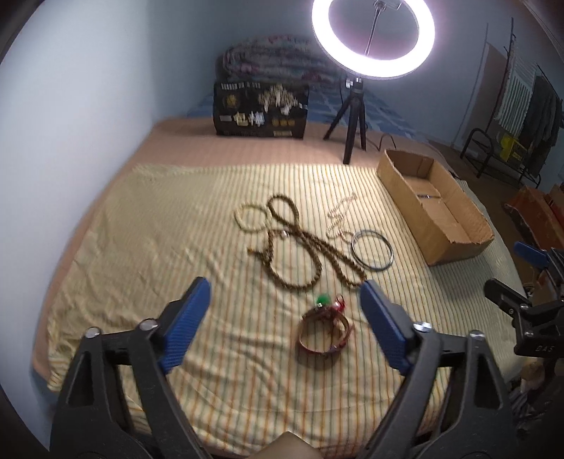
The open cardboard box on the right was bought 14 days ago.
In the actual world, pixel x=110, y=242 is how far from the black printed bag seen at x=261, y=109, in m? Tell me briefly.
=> Roughly 0.440m in a straight line.
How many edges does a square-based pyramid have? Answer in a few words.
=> Eight edges
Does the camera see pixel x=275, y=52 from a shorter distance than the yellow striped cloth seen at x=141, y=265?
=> No.
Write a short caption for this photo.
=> Robot arms over cords and loops
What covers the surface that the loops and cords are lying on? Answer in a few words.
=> A striped, yellowish cloth
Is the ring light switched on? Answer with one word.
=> Yes
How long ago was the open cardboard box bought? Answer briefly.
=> 14 days ago
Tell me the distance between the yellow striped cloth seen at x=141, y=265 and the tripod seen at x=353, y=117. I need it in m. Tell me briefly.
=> roughly 0.500m
